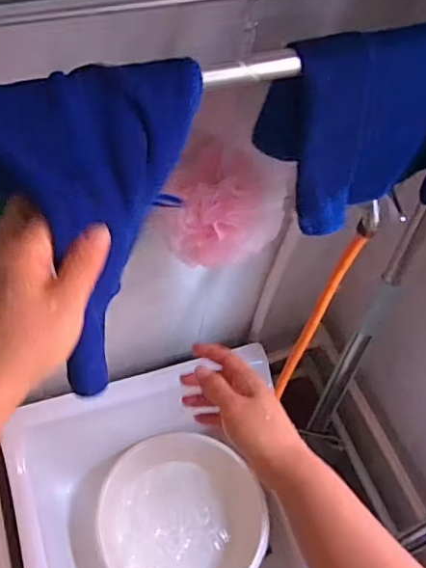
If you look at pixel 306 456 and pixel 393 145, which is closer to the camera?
pixel 306 456

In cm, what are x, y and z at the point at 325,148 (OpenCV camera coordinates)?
(9.2, -11.1, 45.9)

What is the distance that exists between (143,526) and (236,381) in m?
0.705

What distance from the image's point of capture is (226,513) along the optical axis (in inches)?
42.99

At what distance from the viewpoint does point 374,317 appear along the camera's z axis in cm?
89.3

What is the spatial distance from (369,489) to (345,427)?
0.409ft

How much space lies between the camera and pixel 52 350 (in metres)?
0.289

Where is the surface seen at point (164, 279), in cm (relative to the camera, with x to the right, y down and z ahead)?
(-7.7, -0.6, 82.5)

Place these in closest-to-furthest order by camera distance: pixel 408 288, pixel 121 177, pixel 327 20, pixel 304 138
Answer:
pixel 121 177 → pixel 304 138 → pixel 327 20 → pixel 408 288

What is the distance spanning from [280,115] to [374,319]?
1.735 ft

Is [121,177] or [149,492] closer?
[121,177]

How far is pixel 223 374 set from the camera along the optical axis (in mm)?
496

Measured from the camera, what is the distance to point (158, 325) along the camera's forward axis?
0.916 m

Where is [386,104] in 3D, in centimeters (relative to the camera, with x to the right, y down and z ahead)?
(13.9, -14.4, 45.2)

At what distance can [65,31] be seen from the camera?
1.502 feet

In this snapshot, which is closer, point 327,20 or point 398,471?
point 327,20

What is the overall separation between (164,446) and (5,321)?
0.912 meters

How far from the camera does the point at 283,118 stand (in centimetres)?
44.6

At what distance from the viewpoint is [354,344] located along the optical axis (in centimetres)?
93.1

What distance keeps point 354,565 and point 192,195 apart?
369mm

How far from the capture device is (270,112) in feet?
1.478

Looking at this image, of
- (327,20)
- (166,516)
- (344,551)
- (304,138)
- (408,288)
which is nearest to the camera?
(344,551)

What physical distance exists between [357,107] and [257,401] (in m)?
0.248
